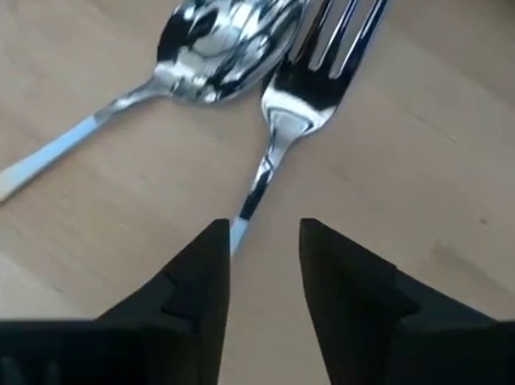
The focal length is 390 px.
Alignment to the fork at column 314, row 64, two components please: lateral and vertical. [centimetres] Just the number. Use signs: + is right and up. (1.4, 4.3)
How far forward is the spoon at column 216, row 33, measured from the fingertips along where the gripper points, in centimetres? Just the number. 2.1
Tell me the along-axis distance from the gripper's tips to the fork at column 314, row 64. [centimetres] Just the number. 2.7
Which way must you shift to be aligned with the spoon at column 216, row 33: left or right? left
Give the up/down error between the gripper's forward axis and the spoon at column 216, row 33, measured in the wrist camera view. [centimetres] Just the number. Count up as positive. 5.2
